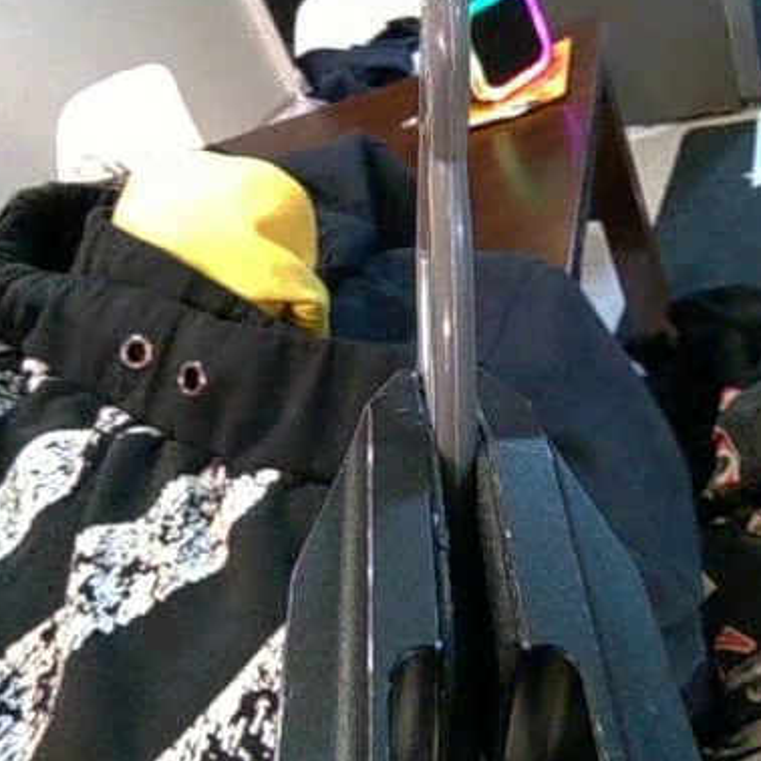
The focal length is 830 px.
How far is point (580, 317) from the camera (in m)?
0.382
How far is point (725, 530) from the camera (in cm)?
45.5
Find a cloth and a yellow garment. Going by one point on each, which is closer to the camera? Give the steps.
Cloth: pixel (55, 526), depth: about 27.2 cm
Yellow garment: pixel (234, 216), depth: about 34.8 cm
Compare the depths: 27.2 < 34.8
Closer: cloth
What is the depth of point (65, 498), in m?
0.279
